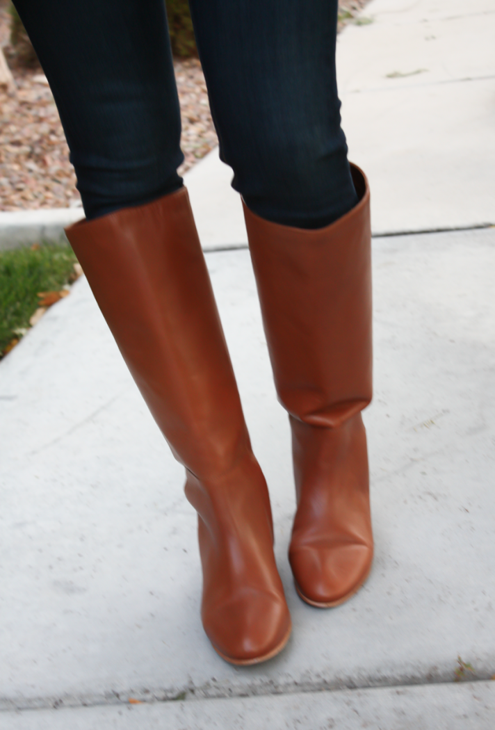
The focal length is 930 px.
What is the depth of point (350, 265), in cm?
86.9
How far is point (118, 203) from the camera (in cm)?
83.2
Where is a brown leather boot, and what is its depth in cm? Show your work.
Location: (193, 410)
Endpoints: (131, 209), (266, 658)
Size in the image = sqrt((266 - 131)^2 + (658 - 209)^2) = 469 px
Physical size ≈ 45.0 cm
Depth = focal length * physical size / size in the image = 930 * 45.0 / 469 = 89.2 cm
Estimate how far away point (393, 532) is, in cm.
100.9
